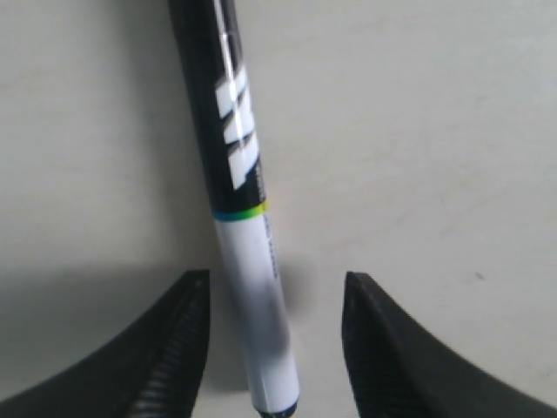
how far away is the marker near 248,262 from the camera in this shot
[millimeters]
112 millimeters.
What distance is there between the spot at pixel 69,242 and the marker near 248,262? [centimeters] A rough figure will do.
5 centimeters.
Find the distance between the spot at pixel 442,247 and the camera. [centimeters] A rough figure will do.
13 centimeters.
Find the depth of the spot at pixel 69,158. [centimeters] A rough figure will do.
11 centimeters.
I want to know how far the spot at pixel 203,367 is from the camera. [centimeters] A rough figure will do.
11 centimeters.
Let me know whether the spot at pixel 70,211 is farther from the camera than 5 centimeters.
Yes.
